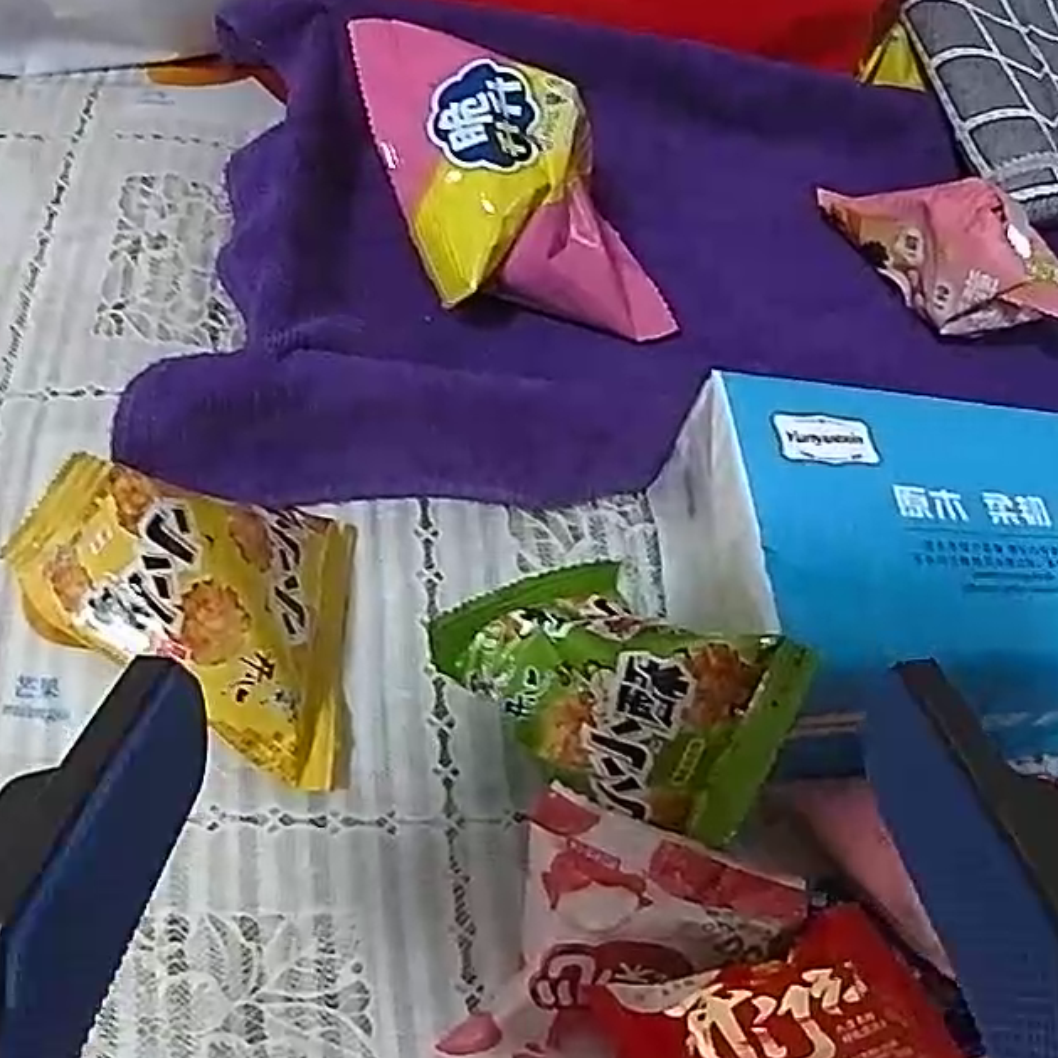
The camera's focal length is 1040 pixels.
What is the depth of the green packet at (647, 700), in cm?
22.6
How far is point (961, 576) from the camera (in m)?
0.229
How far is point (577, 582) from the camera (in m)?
0.265
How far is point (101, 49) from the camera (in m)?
0.372
